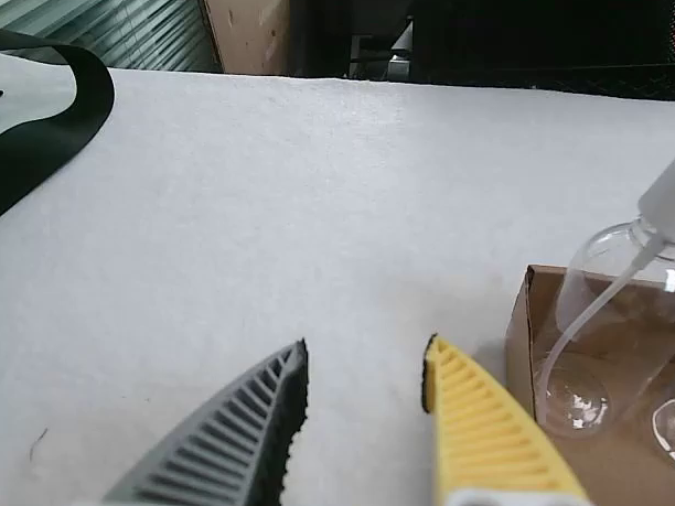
Query: Which has the larger distance to the camera, the surface at 254,330 or the surface at 511,28?
Result: the surface at 511,28
Query: distance from the surface at 163,78 to the surface at 254,330?
Result: ~325 millimeters
Query: Check if the surface at 593,278 is closer to camera than the surface at 248,117.
Result: yes
Query: Range to the surface at 163,78?
Result: ~492 millimeters
Query: Depth reading at the surface at 66,65?
Result: ~519 millimeters
Query: Estimate how far from the lens the surface at 389,464 is.
Result: ~225 millimeters
